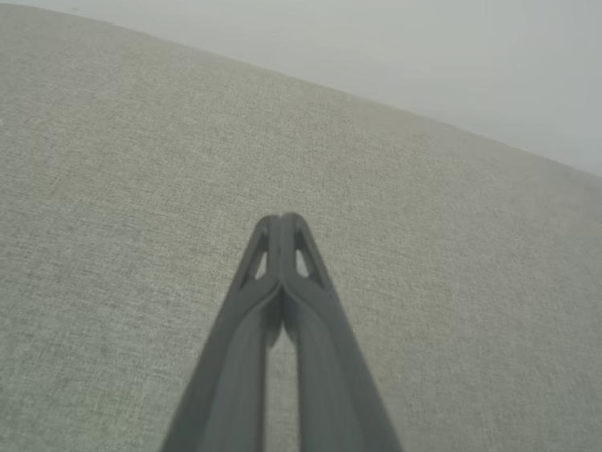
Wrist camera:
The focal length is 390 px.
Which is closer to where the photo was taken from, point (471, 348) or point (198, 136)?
Point (471, 348).

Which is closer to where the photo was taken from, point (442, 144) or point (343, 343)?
Point (343, 343).

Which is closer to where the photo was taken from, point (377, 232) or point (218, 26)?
Point (377, 232).

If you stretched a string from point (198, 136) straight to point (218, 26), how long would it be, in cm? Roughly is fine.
40 cm.

